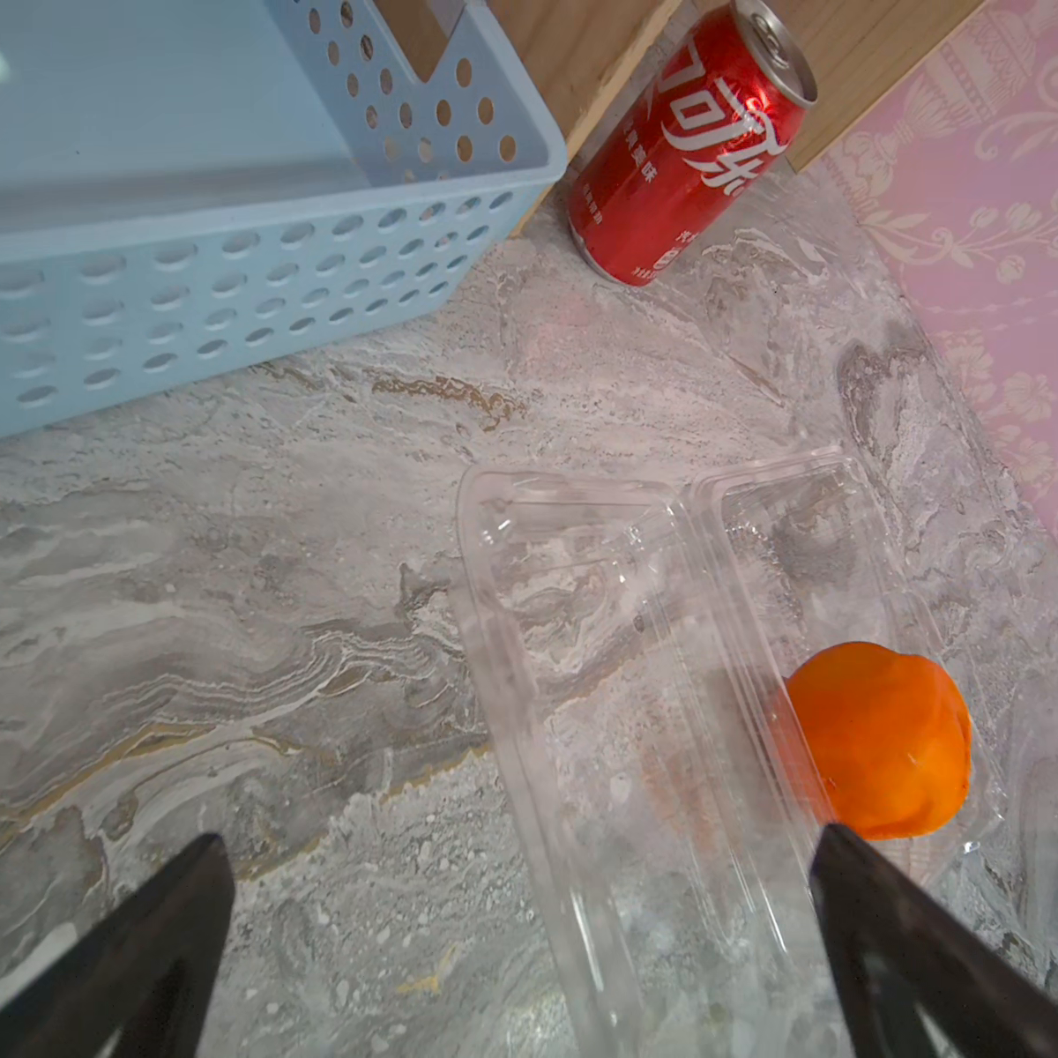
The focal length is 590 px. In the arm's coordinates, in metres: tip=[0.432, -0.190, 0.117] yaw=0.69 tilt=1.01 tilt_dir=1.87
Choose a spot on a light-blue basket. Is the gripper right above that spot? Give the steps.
Light-blue basket: at (23, 211)
Spot straight below the gripper: (345, 834)
Gap right in the picture ~ -0.121 m
Gap up in the picture ~ 0.162 m
Picture right, in the arm's axes = (cos(yaw), sin(yaw)) = (cos(0.69), sin(0.69)) = (0.771, 0.637)
Picture up, in the arm's axes = (-sin(yaw), cos(yaw)) = (-0.637, 0.771)
Move = gap right * picture right + gap up * picture up = -0.121 * (0.771, 0.637) + 0.162 * (-0.637, 0.771) = (-0.196, 0.048) m
Goal = tip + move = (0.432, -0.190) + (-0.196, 0.048) = (0.236, -0.142) m
Length of the move = sqrt((-0.196)**2 + 0.048**2) = 0.202 m
Lined up (within 0.02 m)? 0.202 >= 0.02, so no
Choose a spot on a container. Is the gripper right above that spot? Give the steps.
Container: at (646, 604)
Spot straight below the gripper: (345, 834)
Gap right in the picture ~ 0.127 m
Gap up in the picture ~ 0.087 m
Picture right, in the arm's axes = (cos(yaw), sin(yaw)) = (cos(0.69), sin(0.69)) = (0.771, 0.637)
Picture up, in the arm's axes = (-sin(yaw), cos(yaw)) = (-0.637, 0.771)
Move = gap right * picture right + gap up * picture up = 0.127 * (0.771, 0.637) + 0.087 * (-0.637, 0.771) = (0.042, 0.148) m
Goal = tip + move = (0.432, -0.190) + (0.042, 0.148) = (0.474, -0.042) m
Length of the move = sqrt(0.042**2 + 0.148**2) = 0.154 m
Lined up (within 0.02 m)? 0.154 >= 0.02, so no
